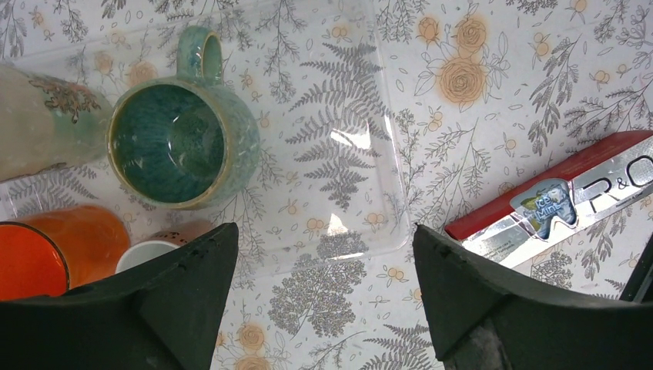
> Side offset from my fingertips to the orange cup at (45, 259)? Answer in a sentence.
Relative to the jaws, the side-to-side position of the orange cup at (45, 259) is 21.9 cm left.
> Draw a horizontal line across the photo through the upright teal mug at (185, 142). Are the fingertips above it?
No.
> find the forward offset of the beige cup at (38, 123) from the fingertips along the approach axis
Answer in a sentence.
Along the gripper's pointing direction, the beige cup at (38, 123) lies ahead of the fingertips by 9.9 cm.
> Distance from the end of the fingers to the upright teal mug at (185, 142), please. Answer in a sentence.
Measured from the fingertips, the upright teal mug at (185, 142) is 21.8 cm away.
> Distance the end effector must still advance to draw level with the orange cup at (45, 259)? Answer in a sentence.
Measured along the approach axis, the fingertips are short of the orange cup at (45, 259) by 4.0 cm.
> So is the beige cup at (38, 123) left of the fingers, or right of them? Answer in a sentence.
To bring the tool in line with the beige cup at (38, 123), nudge it left.
